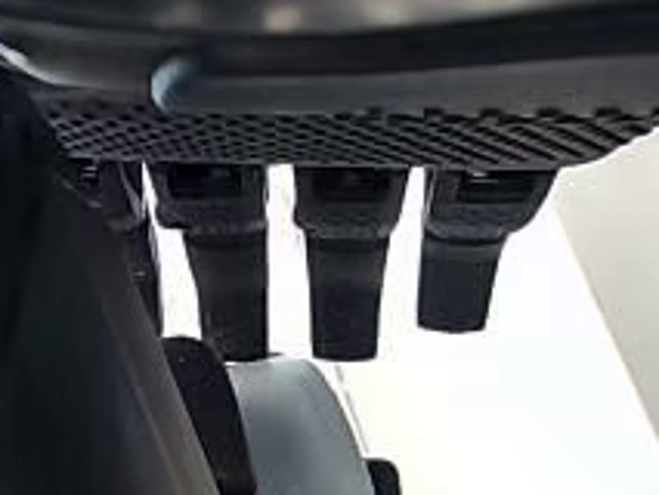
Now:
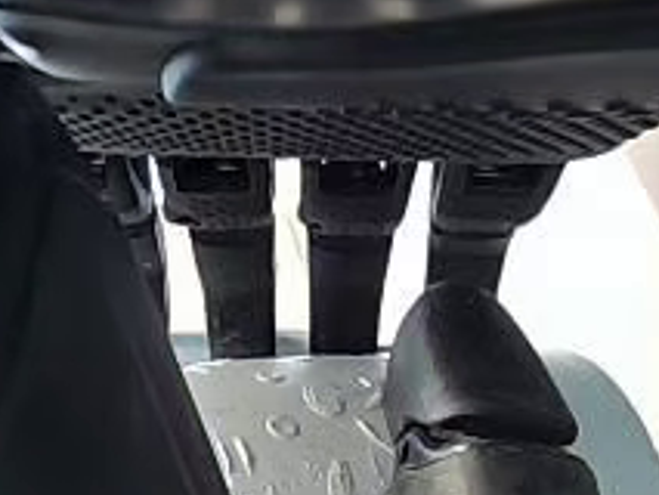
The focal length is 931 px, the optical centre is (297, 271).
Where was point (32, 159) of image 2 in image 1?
on the gripper
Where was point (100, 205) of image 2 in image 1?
on the gripper
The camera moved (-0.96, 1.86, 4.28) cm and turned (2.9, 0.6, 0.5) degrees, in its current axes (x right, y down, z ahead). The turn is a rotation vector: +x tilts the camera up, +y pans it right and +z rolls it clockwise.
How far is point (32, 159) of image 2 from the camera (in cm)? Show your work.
In image 1: it moves with the camera, so can't triangulate
Estimated depth: about 6.1 cm
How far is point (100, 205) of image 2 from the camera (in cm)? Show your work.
In image 1: it moves with the camera, so can't triangulate
Estimated depth: about 6.5 cm
